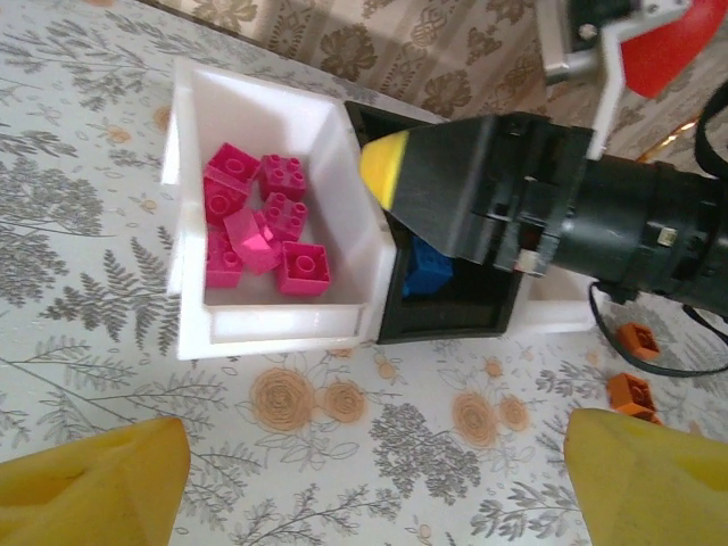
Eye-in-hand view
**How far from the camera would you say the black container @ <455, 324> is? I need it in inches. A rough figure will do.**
Somewhere near 13 inches.

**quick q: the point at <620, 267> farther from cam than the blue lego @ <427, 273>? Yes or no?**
No.

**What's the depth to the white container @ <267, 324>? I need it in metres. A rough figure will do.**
0.25 metres or so.

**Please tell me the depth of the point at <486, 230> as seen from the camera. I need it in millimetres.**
186 millimetres or so.

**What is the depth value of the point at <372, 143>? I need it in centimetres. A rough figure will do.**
Approximately 21 centimetres.

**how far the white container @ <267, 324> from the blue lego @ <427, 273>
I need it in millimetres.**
approx 136 millimetres

